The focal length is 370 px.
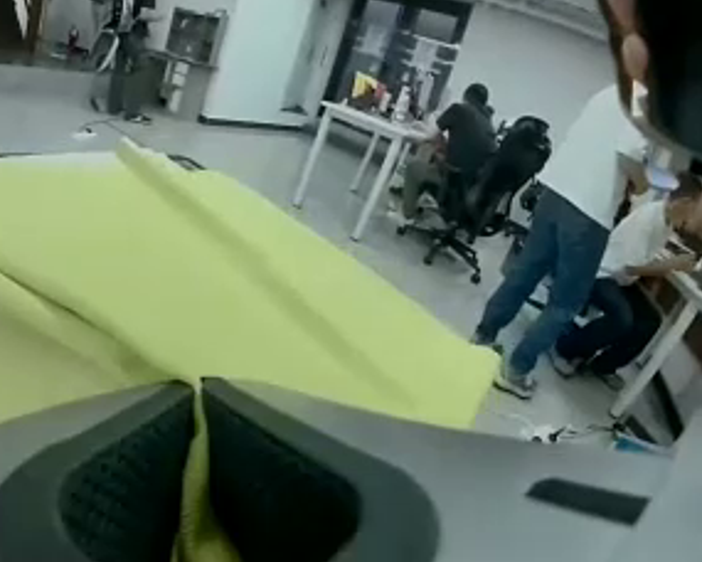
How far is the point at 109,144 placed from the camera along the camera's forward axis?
2.155 m

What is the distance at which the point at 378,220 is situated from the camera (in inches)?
121.82

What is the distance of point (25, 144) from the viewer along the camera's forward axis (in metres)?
1.596

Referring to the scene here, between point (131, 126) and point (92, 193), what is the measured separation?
3.009 meters

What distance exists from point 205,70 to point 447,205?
2.925 m

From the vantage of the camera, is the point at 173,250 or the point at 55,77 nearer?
the point at 173,250

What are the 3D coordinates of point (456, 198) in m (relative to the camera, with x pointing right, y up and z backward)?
(0.725, 0.527, -2.598)

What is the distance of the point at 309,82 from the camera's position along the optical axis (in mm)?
5121

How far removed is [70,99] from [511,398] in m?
4.170

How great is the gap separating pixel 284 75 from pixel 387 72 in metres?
1.470

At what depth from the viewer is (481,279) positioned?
2.948 metres

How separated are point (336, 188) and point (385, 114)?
80.1cm

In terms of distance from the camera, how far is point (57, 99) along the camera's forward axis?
248.5 centimetres

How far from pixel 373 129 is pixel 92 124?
88.34 inches

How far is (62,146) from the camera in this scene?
1806 millimetres

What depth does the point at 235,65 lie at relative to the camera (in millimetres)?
3673

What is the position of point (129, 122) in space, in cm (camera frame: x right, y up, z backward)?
(-194.1, 144.1, -273.0)

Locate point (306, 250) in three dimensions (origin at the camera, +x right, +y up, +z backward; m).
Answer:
(-0.058, 0.041, -0.509)

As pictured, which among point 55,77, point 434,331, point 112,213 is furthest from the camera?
point 55,77

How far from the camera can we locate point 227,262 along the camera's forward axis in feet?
1.348

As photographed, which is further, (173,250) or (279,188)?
(279,188)

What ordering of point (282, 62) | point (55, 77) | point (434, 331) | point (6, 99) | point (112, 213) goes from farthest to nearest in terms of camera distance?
1. point (282, 62)
2. point (55, 77)
3. point (6, 99)
4. point (434, 331)
5. point (112, 213)
